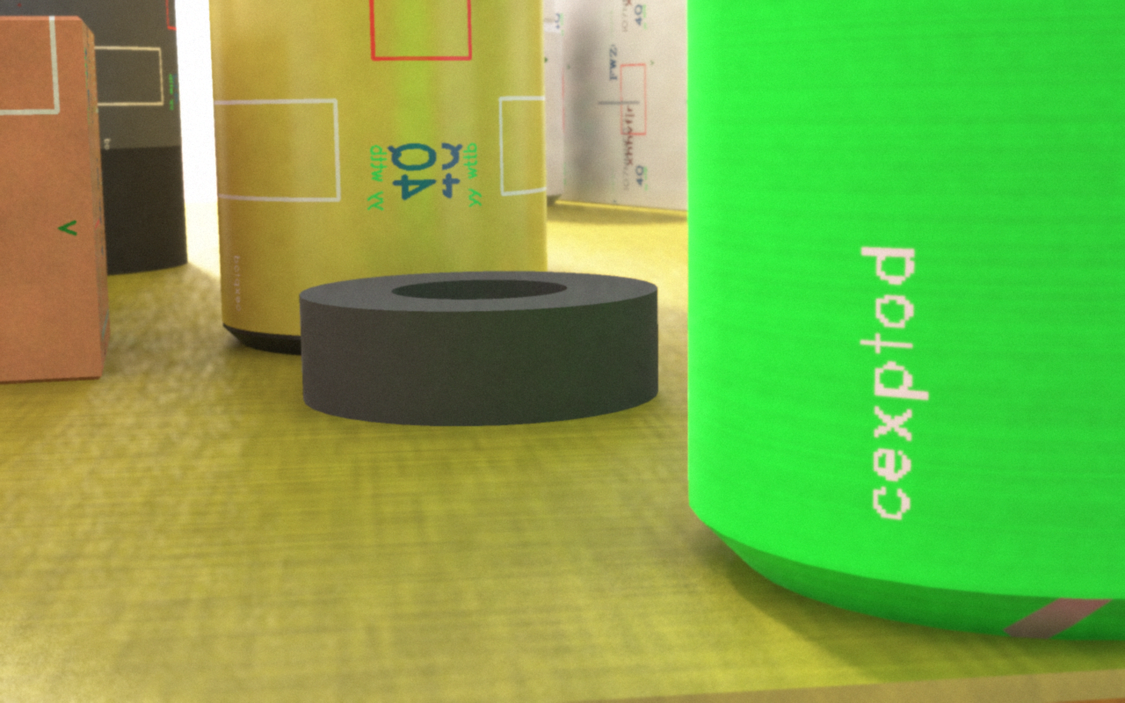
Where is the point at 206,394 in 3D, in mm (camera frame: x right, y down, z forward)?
(-66, 8, 305)

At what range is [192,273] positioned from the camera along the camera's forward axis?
52.8 cm

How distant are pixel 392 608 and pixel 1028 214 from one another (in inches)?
2.98

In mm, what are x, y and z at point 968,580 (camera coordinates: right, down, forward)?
(38, 22, 156)

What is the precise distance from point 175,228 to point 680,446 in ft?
1.099

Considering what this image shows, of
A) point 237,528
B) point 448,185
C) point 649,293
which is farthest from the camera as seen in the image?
point 448,185

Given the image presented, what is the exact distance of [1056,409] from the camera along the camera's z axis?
0.497ft

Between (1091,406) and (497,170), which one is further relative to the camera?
(497,170)

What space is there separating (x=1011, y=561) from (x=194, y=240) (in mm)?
545

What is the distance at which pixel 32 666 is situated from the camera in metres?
0.157

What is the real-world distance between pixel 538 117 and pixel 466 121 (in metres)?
0.025

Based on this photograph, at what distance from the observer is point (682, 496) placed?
0.726 feet

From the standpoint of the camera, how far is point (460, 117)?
341mm

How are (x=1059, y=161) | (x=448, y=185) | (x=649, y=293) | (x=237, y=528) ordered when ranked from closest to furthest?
(x=1059, y=161)
(x=237, y=528)
(x=649, y=293)
(x=448, y=185)

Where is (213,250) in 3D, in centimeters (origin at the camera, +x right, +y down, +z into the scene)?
(-12.9, -3.7, 61.1)

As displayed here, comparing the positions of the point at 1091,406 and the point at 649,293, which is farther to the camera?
the point at 649,293

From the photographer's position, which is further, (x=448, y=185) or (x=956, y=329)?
(x=448, y=185)

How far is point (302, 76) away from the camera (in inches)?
13.23

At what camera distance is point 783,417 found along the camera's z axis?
167mm

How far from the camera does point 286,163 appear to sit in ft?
1.117

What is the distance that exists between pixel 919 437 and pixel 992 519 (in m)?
0.010

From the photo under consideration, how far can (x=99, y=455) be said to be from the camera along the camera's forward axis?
25.2cm

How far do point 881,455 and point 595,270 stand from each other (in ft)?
1.195
